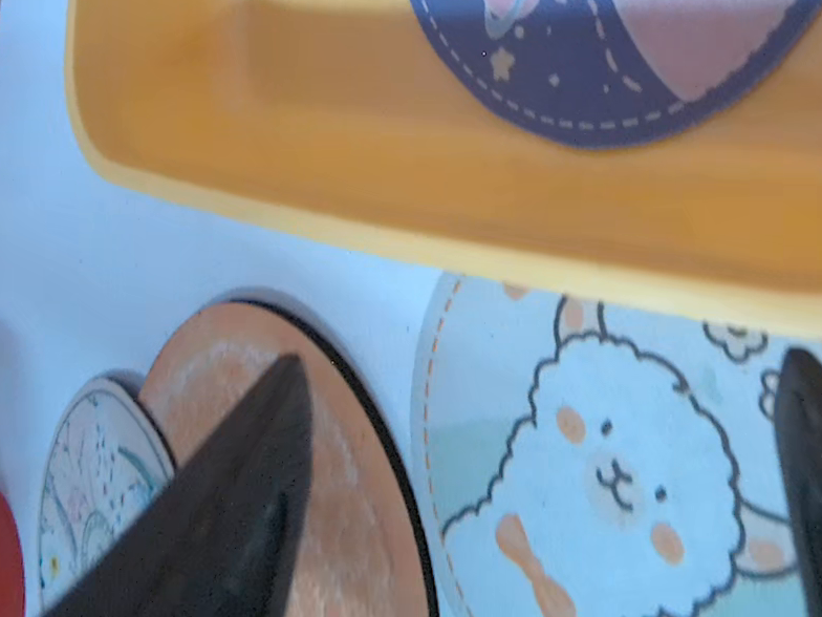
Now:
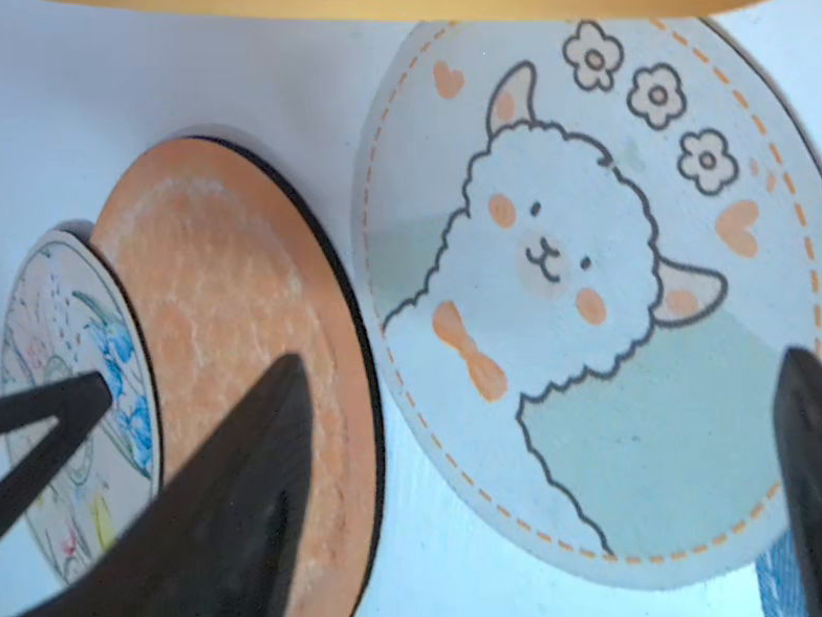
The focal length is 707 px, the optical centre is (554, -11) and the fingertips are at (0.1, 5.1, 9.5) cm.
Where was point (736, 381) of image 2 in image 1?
out of view
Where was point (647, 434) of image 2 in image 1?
out of view
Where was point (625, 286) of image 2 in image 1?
[704, 527]
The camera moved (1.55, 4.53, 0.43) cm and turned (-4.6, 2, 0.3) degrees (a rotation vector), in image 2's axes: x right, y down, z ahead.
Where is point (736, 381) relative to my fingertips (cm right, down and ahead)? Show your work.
Match in image 1: out of view, so can't triangulate
Estimated depth ≈ 19.8 cm
Right of the camera ≈ 5.1 cm
Down from the camera ≈ 10.2 cm
Offset = (right, down, depth) - fingertips = (5.1, 10.2, 19.8) - (0.1, 5.1, 9.5) = (5.0, 5.1, 10.3) cm
Is that point where the fingertips would close? no
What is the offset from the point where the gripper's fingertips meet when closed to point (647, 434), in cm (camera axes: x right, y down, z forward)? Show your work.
Match in image 1: out of view, so can't triangulate
Estimated depth ≈ 21.1 cm
Right of the camera ≈ 2.8 cm
Down from the camera ≈ 12.4 cm
Offset = (right, down, depth) - fingertips = (2.8, 12.4, 21.1) - (0.1, 5.1, 9.5) = (2.7, 7.3, 11.6) cm
Is that point where the fingertips would close? no
